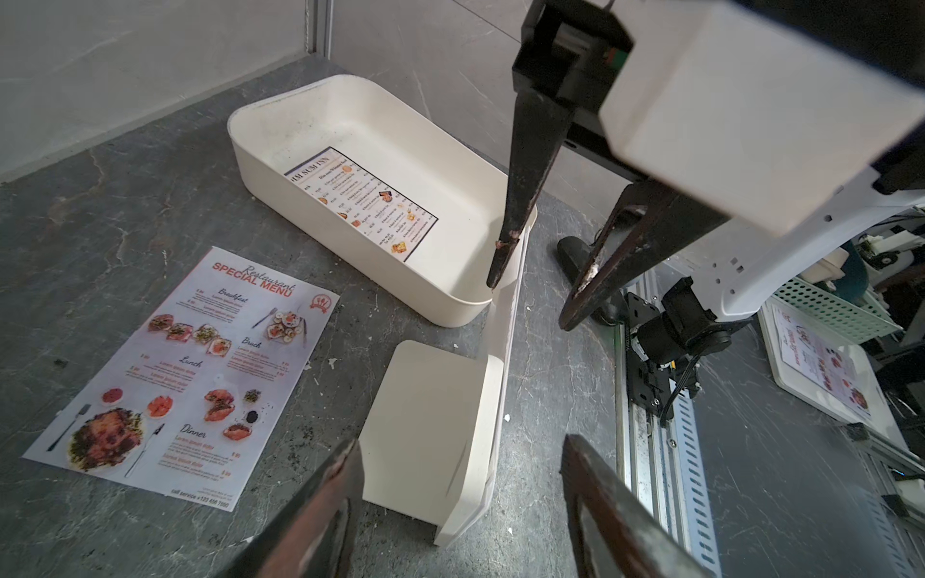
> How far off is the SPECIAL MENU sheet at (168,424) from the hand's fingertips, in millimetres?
Something like 294 millimetres.
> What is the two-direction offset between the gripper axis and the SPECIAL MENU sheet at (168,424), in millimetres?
Move 236 millimetres to the left and 129 millimetres down.
